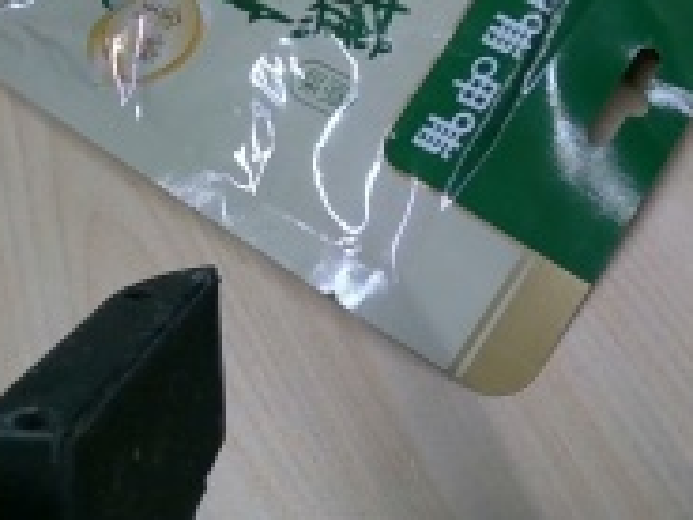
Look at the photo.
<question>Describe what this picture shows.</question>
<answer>A shiny plastic packet with a green and gold end lies on a light wood-grain surface, with a black gripper finger at the lower left.</answer>
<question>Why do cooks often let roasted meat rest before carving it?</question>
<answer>Resting helps the meat keep more of its juices when it is cut.</answer>
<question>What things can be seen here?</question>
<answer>A shiny plastic packet, a light wood-grain surface and a black gripper finger.</answer>
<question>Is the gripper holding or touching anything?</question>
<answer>No, the visible black gripper finger isn't holding or touching anything in view.</answer>
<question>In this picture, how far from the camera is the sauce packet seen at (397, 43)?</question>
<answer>7.1 in</answer>
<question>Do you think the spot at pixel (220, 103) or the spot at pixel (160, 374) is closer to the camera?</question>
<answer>the spot at pixel (160, 374)</answer>
